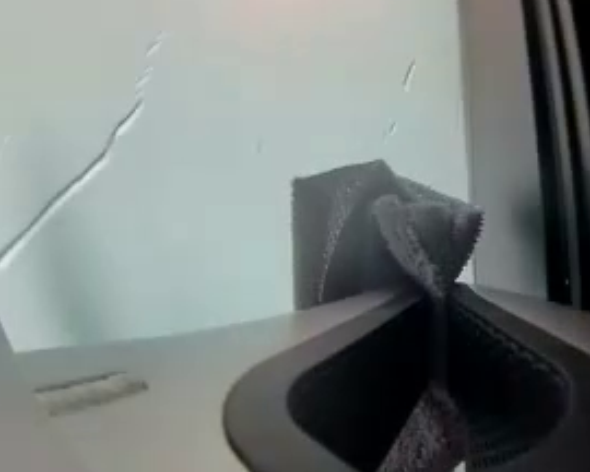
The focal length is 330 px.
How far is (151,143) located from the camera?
0.137m

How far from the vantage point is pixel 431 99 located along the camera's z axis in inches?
4.53

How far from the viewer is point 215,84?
131 millimetres

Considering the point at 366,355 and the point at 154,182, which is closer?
the point at 366,355

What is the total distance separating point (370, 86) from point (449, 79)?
0.033 m

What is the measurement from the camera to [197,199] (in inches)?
5.26

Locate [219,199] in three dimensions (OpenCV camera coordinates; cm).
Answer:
(-2.8, -1.3, 13.2)

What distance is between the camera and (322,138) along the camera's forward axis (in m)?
0.124

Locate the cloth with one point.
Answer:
(381, 223)

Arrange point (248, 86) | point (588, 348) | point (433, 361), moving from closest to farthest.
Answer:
point (588, 348) < point (433, 361) < point (248, 86)

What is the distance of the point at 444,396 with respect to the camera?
11.0 cm

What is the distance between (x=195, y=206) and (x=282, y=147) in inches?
1.55

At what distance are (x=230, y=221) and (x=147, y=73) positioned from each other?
0.072 metres

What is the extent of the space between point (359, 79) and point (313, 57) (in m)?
0.021

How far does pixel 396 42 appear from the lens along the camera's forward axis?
11.7 cm

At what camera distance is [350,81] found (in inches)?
4.76

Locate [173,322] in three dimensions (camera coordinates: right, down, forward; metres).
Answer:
(-0.046, 0.033, 0.138)

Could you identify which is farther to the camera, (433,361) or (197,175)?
(197,175)
